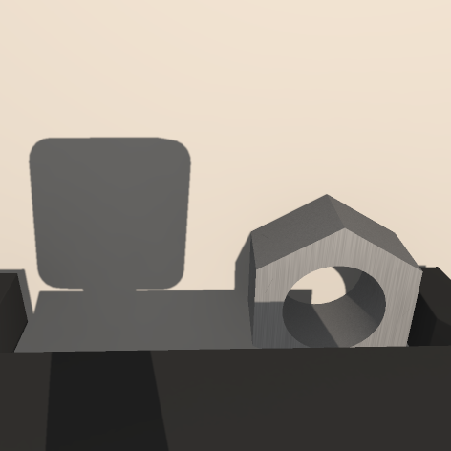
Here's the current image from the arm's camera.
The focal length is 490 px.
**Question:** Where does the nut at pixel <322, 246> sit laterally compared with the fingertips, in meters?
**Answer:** Estimate: 0.025 m to the right.

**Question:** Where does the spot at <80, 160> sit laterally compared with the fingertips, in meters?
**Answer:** Estimate: 0.033 m to the left.

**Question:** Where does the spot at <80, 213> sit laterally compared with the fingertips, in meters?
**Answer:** Estimate: 0.035 m to the left.

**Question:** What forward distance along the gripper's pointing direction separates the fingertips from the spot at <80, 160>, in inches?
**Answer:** I'd say 0.4 in.

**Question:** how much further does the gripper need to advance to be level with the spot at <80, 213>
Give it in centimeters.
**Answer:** About 1.0 cm.

